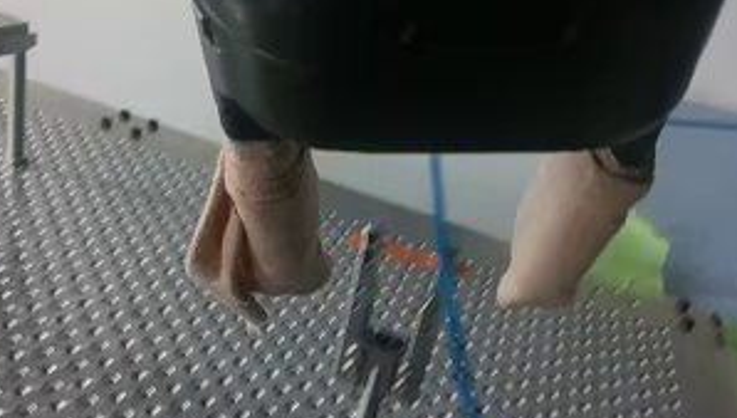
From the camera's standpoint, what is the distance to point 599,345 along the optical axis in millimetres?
538

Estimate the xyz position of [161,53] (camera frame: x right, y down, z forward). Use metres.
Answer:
(-0.318, -0.240, 1.169)

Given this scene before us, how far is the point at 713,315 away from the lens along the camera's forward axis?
617mm

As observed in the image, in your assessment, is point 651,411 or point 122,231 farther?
point 122,231

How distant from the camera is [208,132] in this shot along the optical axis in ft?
3.92

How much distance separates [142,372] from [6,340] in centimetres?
7.4

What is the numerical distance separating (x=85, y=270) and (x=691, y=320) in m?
0.46

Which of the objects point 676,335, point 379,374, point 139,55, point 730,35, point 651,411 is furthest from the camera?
point 139,55

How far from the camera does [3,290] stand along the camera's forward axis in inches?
17.32

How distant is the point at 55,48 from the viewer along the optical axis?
123.2 cm

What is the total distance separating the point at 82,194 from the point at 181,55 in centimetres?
64.1

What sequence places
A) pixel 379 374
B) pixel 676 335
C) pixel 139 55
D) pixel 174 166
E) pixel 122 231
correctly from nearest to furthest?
pixel 379 374, pixel 122 231, pixel 676 335, pixel 174 166, pixel 139 55

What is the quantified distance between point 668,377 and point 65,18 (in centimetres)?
105.2

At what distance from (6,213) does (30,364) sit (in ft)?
0.53

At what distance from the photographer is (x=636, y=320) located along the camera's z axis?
23.06 inches

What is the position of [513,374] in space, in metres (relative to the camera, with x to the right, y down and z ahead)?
(0.093, 0.107, 0.480)

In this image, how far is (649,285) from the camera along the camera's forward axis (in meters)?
0.65

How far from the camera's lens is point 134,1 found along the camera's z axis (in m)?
1.15

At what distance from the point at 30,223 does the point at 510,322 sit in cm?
33.9

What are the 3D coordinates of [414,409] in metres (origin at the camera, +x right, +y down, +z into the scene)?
(0.026, 0.114, 0.426)

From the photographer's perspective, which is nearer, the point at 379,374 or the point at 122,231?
the point at 379,374

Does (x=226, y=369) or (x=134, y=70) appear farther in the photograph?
(x=134, y=70)

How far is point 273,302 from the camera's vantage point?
492 millimetres
